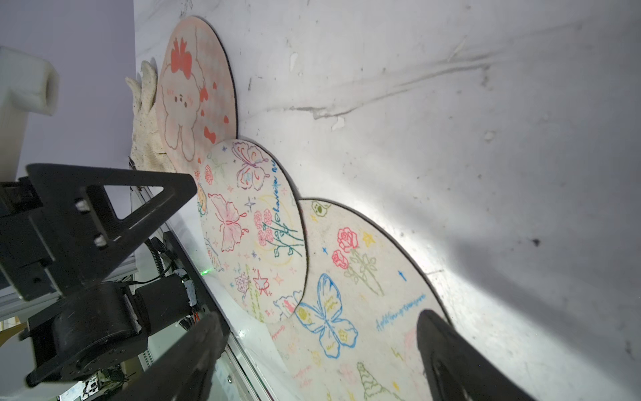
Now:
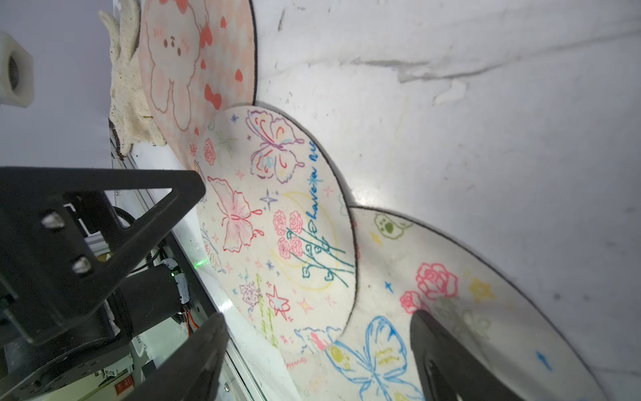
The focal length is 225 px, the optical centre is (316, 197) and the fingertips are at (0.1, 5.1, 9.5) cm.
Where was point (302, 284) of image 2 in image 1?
[275, 262]
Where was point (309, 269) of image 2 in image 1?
[278, 250]
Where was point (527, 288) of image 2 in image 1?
[389, 232]
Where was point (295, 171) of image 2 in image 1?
[264, 181]
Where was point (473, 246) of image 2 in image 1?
[361, 212]
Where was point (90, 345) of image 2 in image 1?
[118, 335]
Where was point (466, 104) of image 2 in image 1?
[346, 129]
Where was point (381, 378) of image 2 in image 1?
[330, 322]
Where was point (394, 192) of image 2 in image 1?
[320, 186]
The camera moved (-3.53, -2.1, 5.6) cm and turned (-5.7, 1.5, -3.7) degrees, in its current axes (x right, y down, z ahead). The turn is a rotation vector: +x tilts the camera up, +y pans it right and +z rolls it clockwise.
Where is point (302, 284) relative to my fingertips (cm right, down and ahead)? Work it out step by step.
Match in image 1: (275, 262)
Lens distortion: small
Without the rotation = (275, 262) rotated by (5.7, -1.5, 3.7) degrees = (267, 236)
Parallax in y = 236 − 284 = -48 px
Pixels from centre = 236 − 197 = 39 px
Depth = (focal length × move down − pixels from centre × move ahead) ÷ parallax = (225 × (-2.1) − 39 × 5.6) ÷ (-48) = (-472.5 − 218.4) ÷ (-48) = -690.9 ÷ (-48) = 14.4 cm
Right of the camera ≈ -0.9 cm
Down from the camera ≈ 5.2 cm
Offset = (right, down, depth) − fingertips = (-0.9, 5.2, 14.4) − (0.1, 5.1, 9.5) = (-1.0, 0.1, 4.9) cm
Between the fingers? no
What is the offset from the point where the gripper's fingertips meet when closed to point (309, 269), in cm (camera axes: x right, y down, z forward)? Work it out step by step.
Match in image 1: (278, 250)
Lens distortion: small
Without the rotation = (278, 250) rotated by (5.7, -1.5, 3.7) degrees = (270, 224)
Parallax in y = 224 − 269 = -45 px
Pixels from centre = 224 − 197 = 27 px
Depth = (focal length × move down − pixels from centre × move ahead) ÷ parallax = (225 × (-2.1) − 27 × 5.6) ÷ (-45) = (-472.5 − 151.2) ÷ (-45) = -623.7 ÷ (-45) = 13.9 cm
Right of the camera ≈ -0.4 cm
Down from the camera ≈ 4.2 cm
Offset = (right, down, depth) − fingertips = (-0.4, 4.2, 13.9) − (0.1, 5.1, 9.5) = (-0.5, -0.9, 4.4) cm
Between the fingers? no
